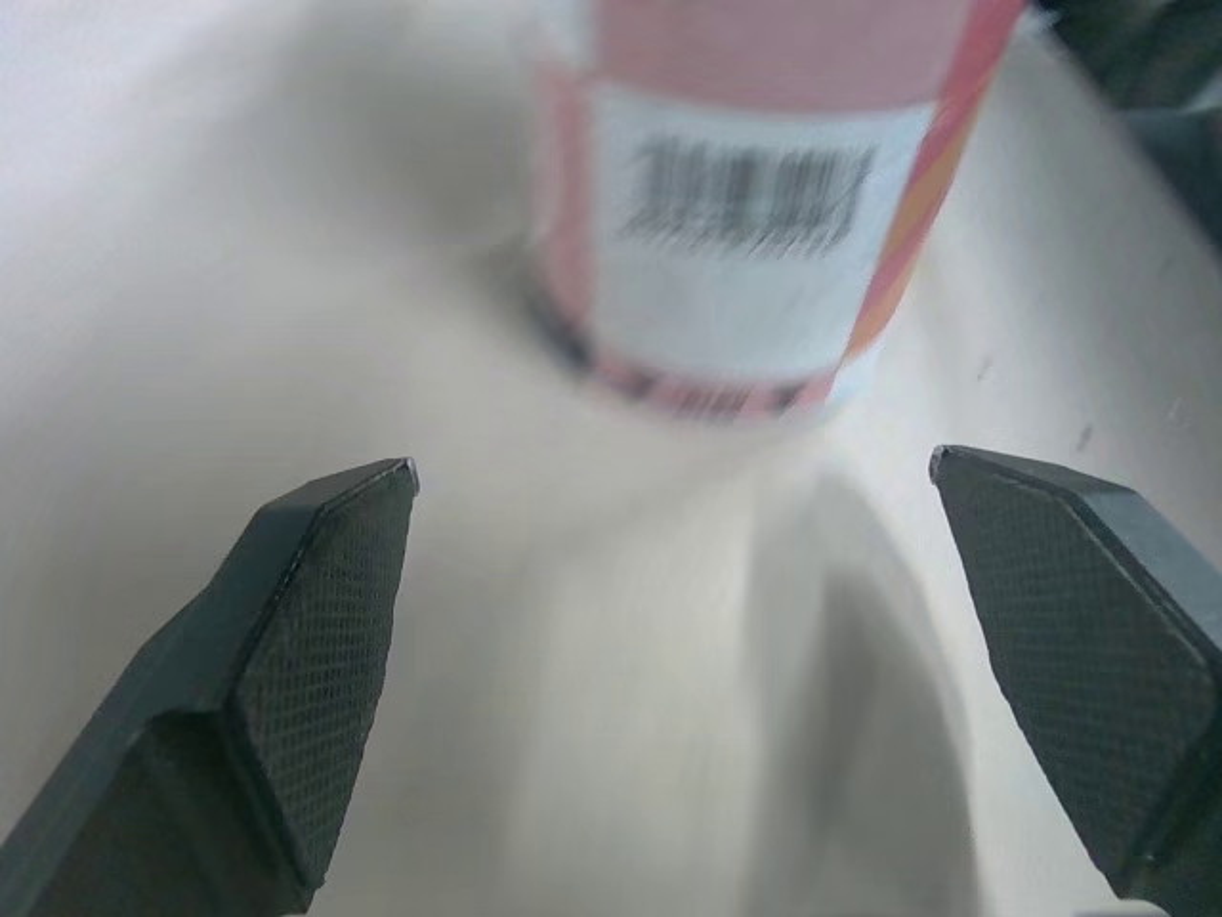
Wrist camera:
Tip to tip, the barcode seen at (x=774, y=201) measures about 26 mm.
